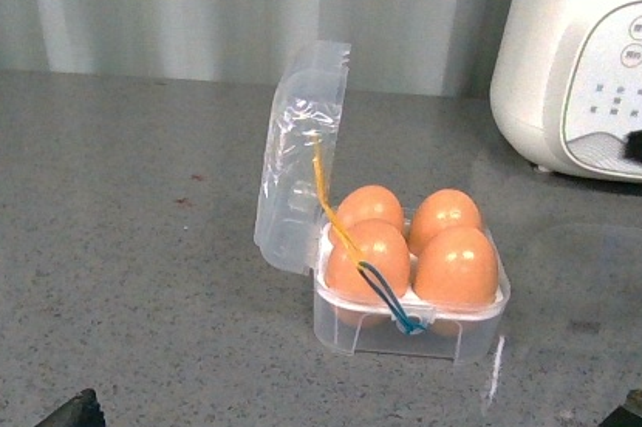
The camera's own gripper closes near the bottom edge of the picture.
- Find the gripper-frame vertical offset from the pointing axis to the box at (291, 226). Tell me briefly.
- You'd move 0.057 metres down.
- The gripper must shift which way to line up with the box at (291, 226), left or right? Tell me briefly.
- Confirmed: left.
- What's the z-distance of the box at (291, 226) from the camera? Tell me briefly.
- I'd say 0.300 metres.
